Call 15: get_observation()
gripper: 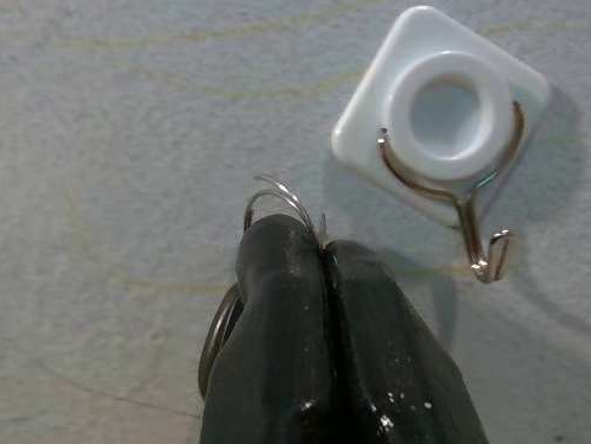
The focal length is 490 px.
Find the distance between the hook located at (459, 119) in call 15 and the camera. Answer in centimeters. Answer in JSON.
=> {"result_cm": 11.8}
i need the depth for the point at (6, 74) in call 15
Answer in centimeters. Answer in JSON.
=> {"result_cm": 11.8}
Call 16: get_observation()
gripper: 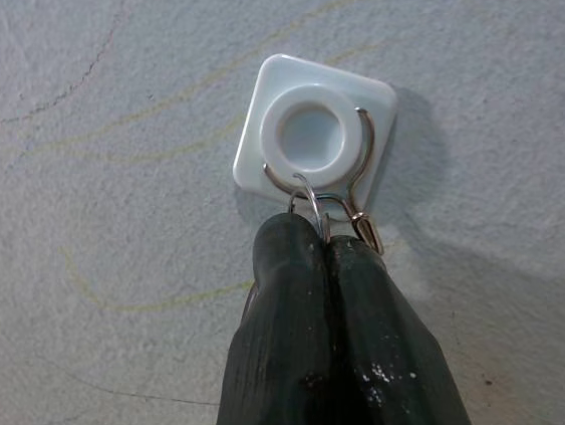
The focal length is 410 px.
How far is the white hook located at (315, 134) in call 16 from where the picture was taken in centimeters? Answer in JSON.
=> {"result_cm": 12.2}
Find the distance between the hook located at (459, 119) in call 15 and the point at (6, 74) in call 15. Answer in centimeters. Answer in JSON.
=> {"result_cm": 11.3}
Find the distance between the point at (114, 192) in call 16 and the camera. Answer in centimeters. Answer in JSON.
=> {"result_cm": 14.2}
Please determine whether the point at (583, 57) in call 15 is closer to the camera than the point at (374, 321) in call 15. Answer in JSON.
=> {"result": false}
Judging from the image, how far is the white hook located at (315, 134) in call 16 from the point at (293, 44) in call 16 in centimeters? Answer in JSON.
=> {"result_cm": 2.9}
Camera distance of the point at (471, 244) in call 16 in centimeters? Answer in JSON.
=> {"result_cm": 12.4}
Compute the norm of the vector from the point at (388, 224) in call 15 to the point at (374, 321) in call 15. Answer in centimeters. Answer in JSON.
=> {"result_cm": 6.0}
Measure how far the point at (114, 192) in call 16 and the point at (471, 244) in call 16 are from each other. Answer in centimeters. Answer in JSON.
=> {"result_cm": 11.8}
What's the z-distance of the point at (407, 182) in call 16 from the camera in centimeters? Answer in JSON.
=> {"result_cm": 12.4}
